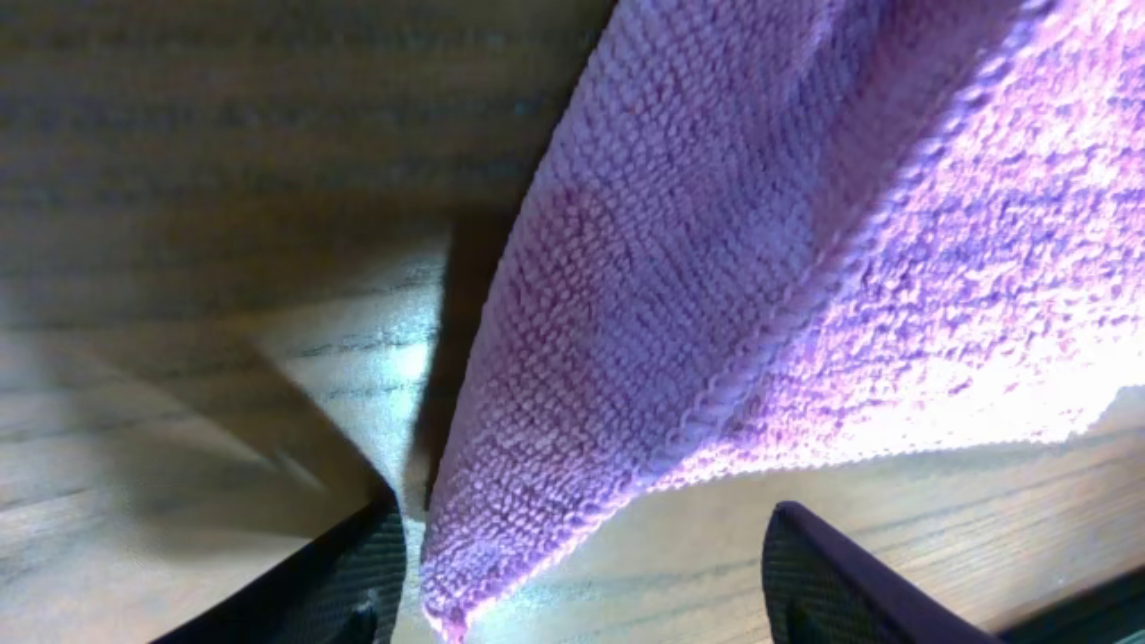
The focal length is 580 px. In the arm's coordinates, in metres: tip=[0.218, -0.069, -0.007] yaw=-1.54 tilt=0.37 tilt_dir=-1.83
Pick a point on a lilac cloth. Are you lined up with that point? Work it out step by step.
Lilac cloth: at (820, 274)
Going straight down, the gripper lands at: (546, 471)
Offset right in the picture: about 0.034 m
Offset up in the picture: about 0.043 m
Picture right, in the arm's axes = (cos(yaw), sin(yaw)) = (cos(-1.54), sin(-1.54)) = (0.031, -1.000)
Picture up, in the arm's axes = (-sin(yaw), cos(yaw)) = (1.000, 0.031)
Move = offset right * picture right + offset up * picture up = 0.034 * (0.031, -1.000) + 0.043 * (1.000, 0.031) = (0.044, -0.033) m
Target = tip + move = (0.218, -0.069) + (0.044, -0.033) = (0.262, -0.102) m
Distance to move = sqrt(0.044^2 + (-0.033)^2) = 0.055 m
Lined up (within 0.02 m)? 0.055 >= 0.02, so no
